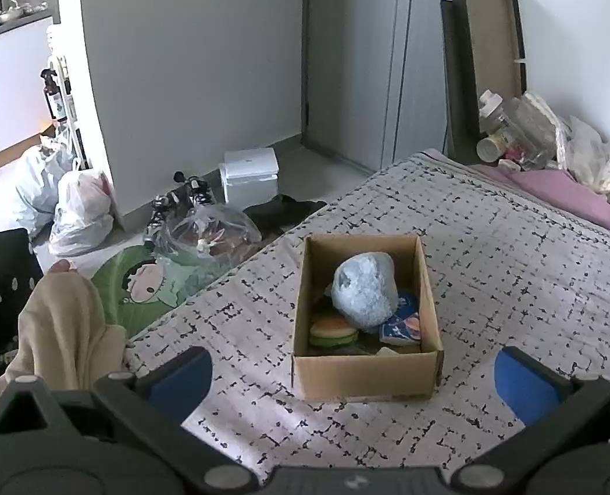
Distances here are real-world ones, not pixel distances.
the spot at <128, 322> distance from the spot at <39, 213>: 63.8 cm
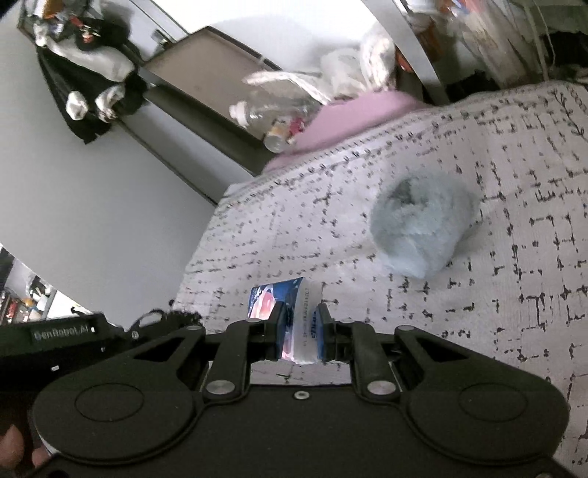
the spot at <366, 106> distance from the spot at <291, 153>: 18.7 cm
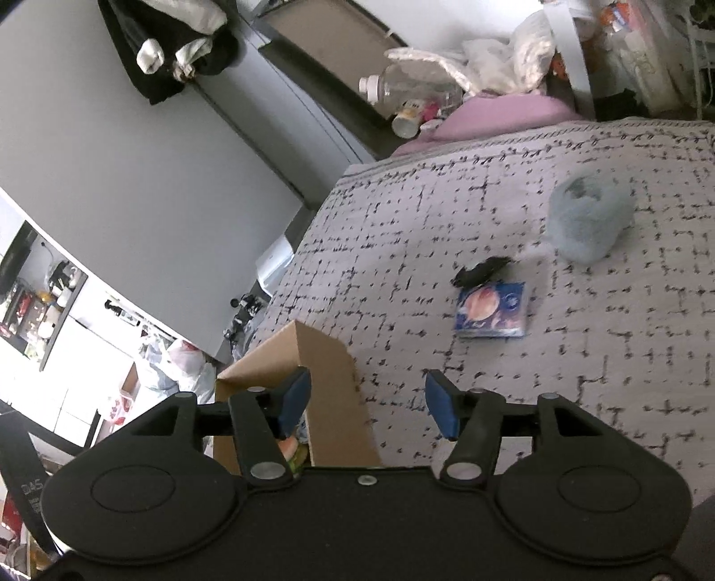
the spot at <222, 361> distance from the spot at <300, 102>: 111.3 cm
